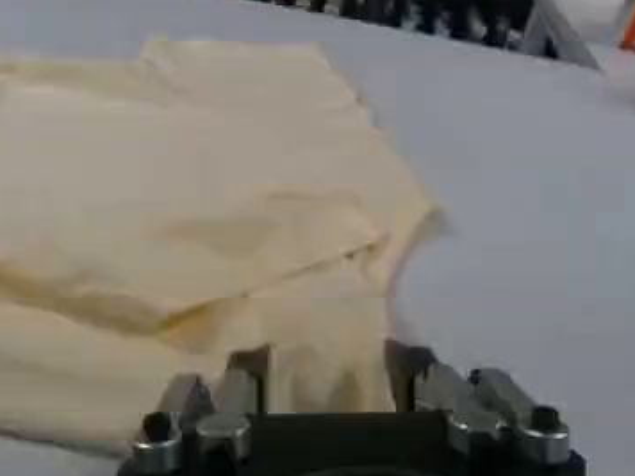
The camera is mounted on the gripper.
**the depth at the clothes at pixel (x=59, y=202) in cm? Tell me briefly.**
Roughly 33.5 centimetres from the viewpoint.

**Taking 30 centimetres as the threshold, is pixel (x=198, y=106) beyond it from the camera?**
Yes

**depth of pixel (x=339, y=188)
In cm, please. Tell me briefly.**
Somewhere near 38.7 centimetres.

**For pixel (x=509, y=61) and pixel (x=575, y=132), whose distance to the camera is larger? Tell me briefly.**
Pixel (x=509, y=61), by depth.

**Can you tell how much farther the camera is from pixel (x=304, y=259) than from pixel (x=0, y=450) in cm? Answer in a sentence.**
Pixel (x=304, y=259) sits 10.3 centimetres further back.

